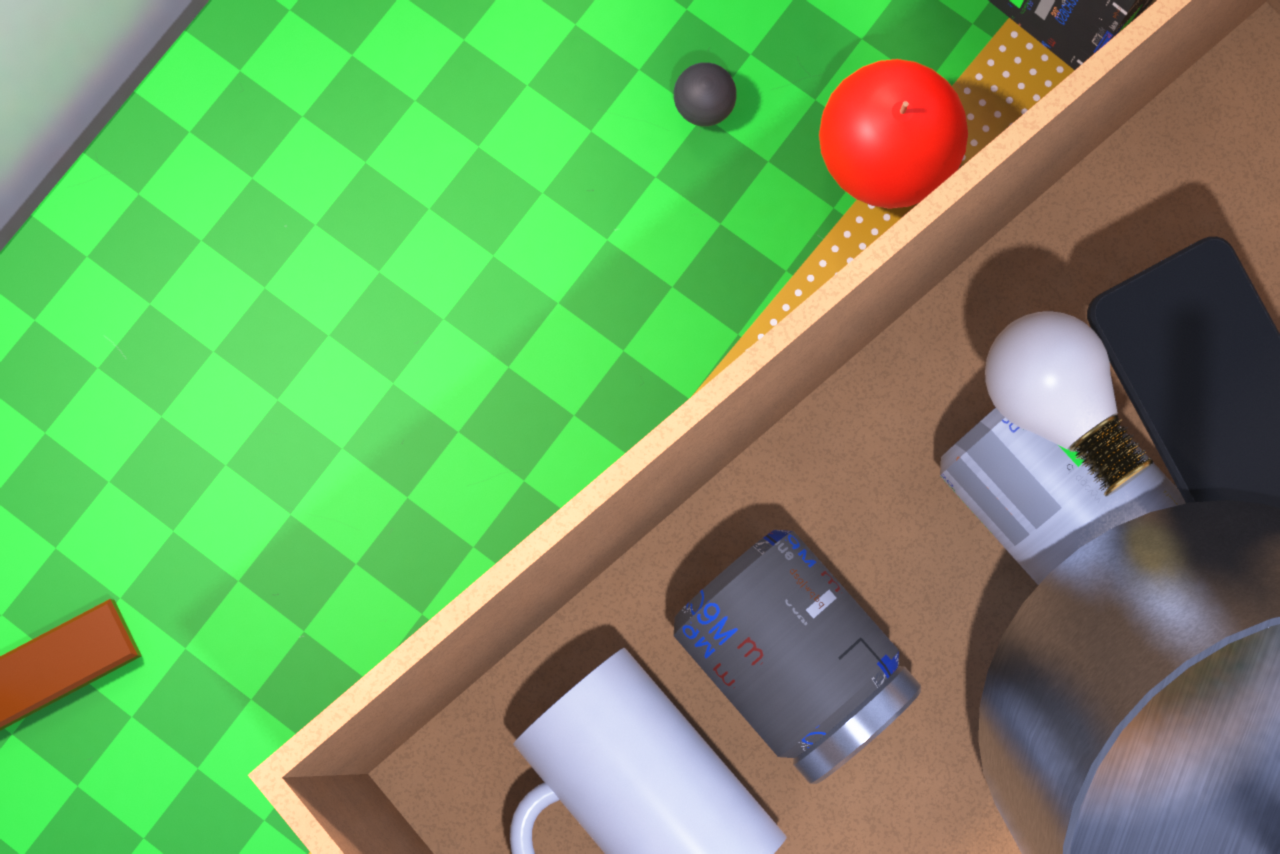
Please tell me the depth of the ball seen at x=705, y=94 as seen from the camera. (in mm) Answer: 913 mm
The phone seen at x=1200, y=370: more than 360 mm from the lens or not? Reply YES or NO. Answer: YES
From this vantage point, how far off is the jar seen at x=796, y=655? (in mm) Answer: 821 mm
